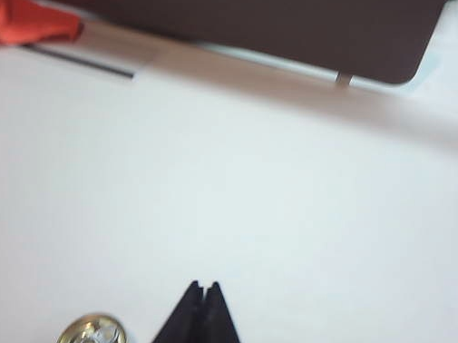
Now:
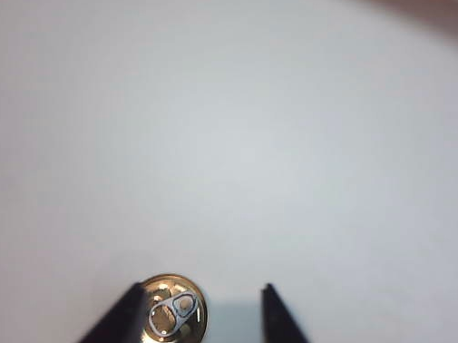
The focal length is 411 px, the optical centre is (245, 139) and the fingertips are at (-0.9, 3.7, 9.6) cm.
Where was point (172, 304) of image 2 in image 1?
[97, 337]
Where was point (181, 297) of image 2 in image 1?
[105, 329]
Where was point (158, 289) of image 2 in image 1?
[85, 328]
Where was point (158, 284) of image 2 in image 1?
[85, 324]
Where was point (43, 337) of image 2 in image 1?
out of view
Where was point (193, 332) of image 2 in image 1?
out of view
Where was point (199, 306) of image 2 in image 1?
[119, 335]
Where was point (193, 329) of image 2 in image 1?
out of view
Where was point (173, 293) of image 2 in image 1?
[98, 328]
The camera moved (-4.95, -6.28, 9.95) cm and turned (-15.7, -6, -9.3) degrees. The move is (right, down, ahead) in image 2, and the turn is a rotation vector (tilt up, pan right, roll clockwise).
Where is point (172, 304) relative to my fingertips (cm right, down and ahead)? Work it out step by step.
Same point in image 1: (97, 337)
Lens distortion: small
Without the rotation = (97, 337) rotated by (15.7, 6, 9.3) degrees = (135, 188)
Parallax in y = 188 - 304 = -116 px
Pixels from centre = 188 - 139 = 49 px
Depth = (focal length × move down - pixels from centre × move ahead) / parallax = (411 × (-6.28) - 49 × 9.95) / (-116) = (-2581.08 - 487.55) / (-116) = -3068.63 / (-116) = 26.5 cm
Right of the camera = (x - centre x) × depth / focal length = (172 - 245) × 26.5 / 411 = -4.7 cm
Down from the camera = (y - centre y) × depth / focal length = (304 - 139) × 26.5 / 411 = 10.6 cm
Offset = (right, down, depth) - fingertips = (-4.7, 10.6, 26.5) - (-0.9, 3.7, 9.6) = (-3.8, 6.9, 16.9) cm
Would the fingertips close on that exact spot? no
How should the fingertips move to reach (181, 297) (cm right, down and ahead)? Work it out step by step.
Same point in image 1: (105, 329)
Lens distortion: small
Without the rotation = (105, 329) rotated by (15.7, 6, 9.3) degrees = (143, 183)
Parallax in y = 183 - 297 = -114 px
Pixels from centre = 183 - 139 = 44 px
Depth = (focal length × move down - pixels from centre × move ahead) / parallax = (411 × (-6.28) - 44 × 9.95) / (-114) = (-2581.08 - 437.8) / (-114) = -3018.88 / (-114) = 26.5 cm
Right of the camera = (x - centre x) × depth / focal length = (181 - 245) × 26.5 / 411 = -4.1 cm
Down from the camera = (y - centre y) × depth / focal length = (297 - 139) × 26.5 / 411 = 10.2 cm
Offset = (right, down, depth) - fingertips = (-4.1, 10.2, 26.5) - (-0.9, 3.7, 9.6) = (-3.2, 6.5, 16.9) cm
Would the fingertips close on that exact spot? no
